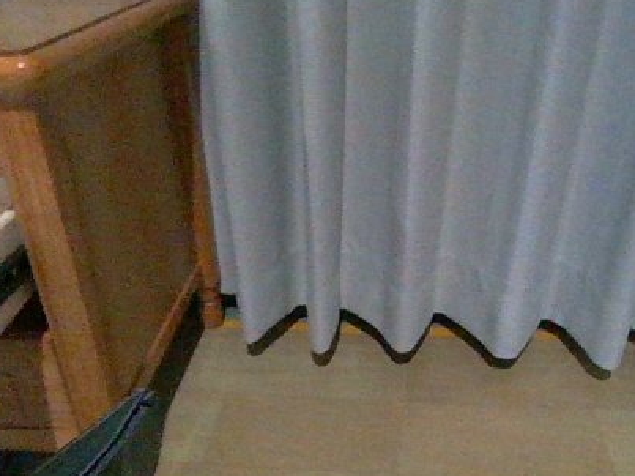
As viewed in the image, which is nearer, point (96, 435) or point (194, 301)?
point (96, 435)

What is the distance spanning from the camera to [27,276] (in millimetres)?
553

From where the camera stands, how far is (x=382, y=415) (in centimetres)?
84.7

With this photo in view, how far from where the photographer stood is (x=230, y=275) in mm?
958

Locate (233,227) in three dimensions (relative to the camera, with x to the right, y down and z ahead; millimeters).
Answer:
(-110, -13, 845)

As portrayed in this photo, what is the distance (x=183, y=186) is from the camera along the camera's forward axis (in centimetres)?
83.3

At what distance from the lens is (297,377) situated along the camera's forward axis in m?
0.928

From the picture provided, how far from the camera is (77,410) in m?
0.613

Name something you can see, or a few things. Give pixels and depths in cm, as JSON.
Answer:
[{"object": "curtain", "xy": [486, 125], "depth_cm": 77.1}]

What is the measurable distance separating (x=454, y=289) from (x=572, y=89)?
1.064 feet

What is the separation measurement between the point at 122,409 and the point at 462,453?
0.760 meters

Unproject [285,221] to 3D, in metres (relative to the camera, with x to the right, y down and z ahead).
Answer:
(-0.043, -0.022, 0.888)

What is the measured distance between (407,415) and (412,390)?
0.052m

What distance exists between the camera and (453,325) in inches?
39.72

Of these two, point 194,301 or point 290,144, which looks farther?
point 194,301

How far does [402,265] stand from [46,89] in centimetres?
49.7

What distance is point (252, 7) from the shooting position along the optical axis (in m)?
0.735

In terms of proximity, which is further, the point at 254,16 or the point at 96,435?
the point at 254,16
